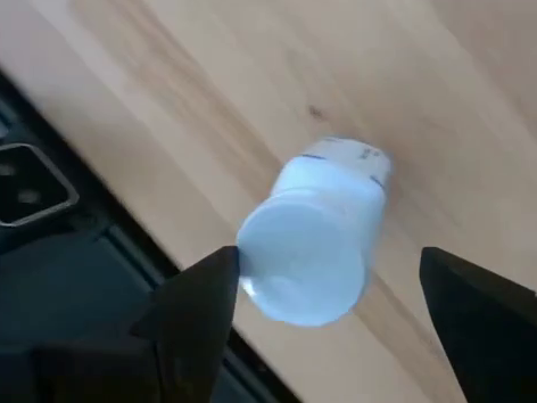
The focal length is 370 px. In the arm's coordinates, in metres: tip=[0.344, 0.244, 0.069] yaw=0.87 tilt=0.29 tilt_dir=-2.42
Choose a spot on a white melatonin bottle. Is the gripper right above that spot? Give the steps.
White melatonin bottle: pixel (317, 239)
Spot straight below the gripper: (337, 260)
Offset right in the image ≈ -0.004 m
Offset up in the image ≈ 0.010 m
Image right, in the arm's axes = (cos(yaw), sin(yaw)) = (cos(0.87), sin(0.87)) = (0.645, 0.764)
Image up, in the arm's axes = (-sin(yaw), cos(yaw)) = (-0.764, 0.645)
Move = offset right × image right + offset up × image up = -0.004 × (0.645, 0.764) + 0.010 × (-0.764, 0.645) = (-0.010, 0.003) m
New position = tip + move = (0.344, 0.244) + (-0.010, 0.003) = (0.334, 0.247) m
Length of the move = √((-0.010)² + 0.003²) = 0.010 m
Lined up (within 0.02 m)? 0.010 < 0.02, so yes
